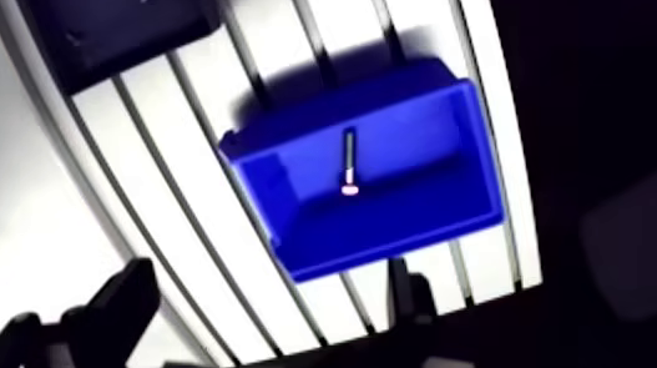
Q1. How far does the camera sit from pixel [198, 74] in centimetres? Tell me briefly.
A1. Looks like 33.2 centimeters.

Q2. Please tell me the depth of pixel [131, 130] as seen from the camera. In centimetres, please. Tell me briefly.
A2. Depth: 35.4 centimeters.

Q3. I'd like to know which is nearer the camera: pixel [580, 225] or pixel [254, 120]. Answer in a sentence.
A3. I'd say pixel [254, 120].

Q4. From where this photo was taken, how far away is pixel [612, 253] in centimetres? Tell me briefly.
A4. Maybe 92.5 centimeters.

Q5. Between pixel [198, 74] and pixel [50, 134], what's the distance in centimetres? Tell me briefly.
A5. approx 14.2 centimeters

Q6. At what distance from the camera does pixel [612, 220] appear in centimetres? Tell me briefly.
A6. 89.2 centimeters, roughly.

